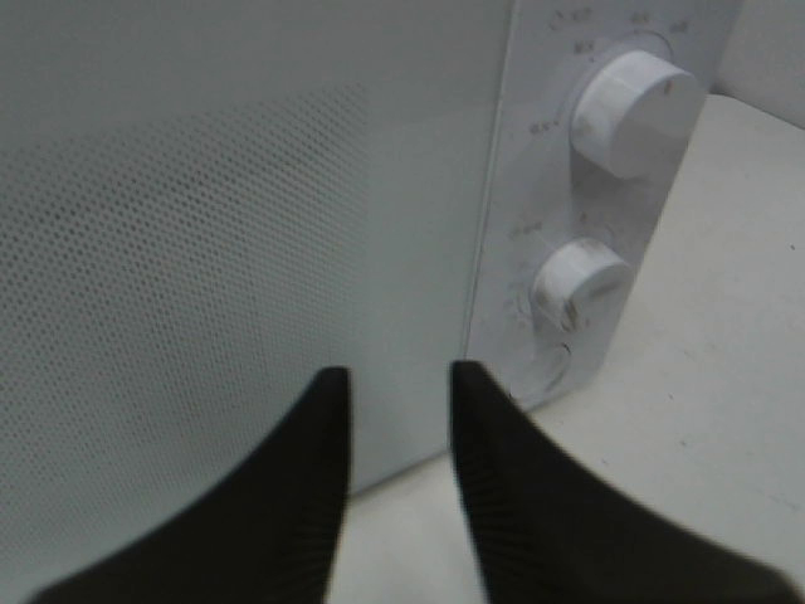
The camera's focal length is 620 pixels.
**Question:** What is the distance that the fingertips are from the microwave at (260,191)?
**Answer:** 76 mm

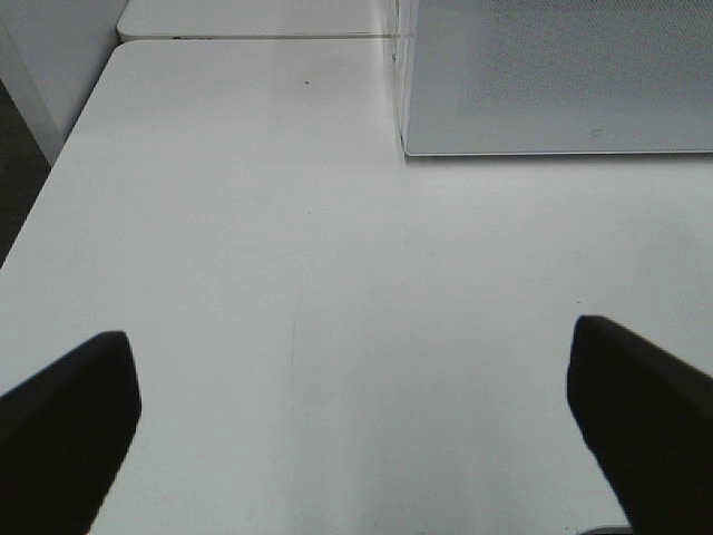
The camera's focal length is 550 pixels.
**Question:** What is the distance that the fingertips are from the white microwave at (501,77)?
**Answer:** 411 mm

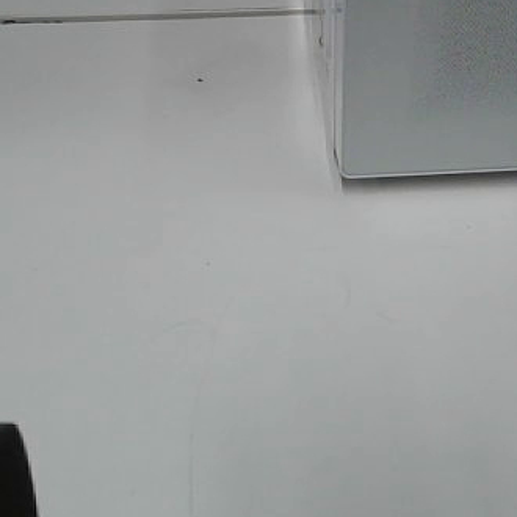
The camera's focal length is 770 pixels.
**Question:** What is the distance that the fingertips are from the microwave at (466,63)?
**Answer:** 397 mm

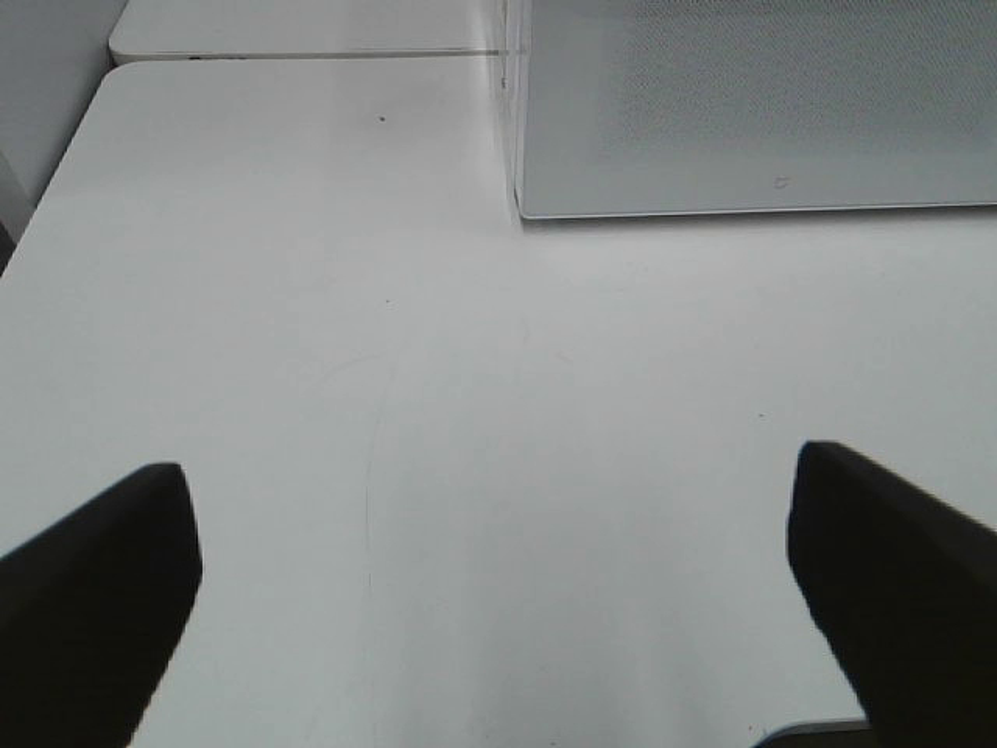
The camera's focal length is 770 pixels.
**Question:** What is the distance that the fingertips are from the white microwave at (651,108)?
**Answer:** 408 mm

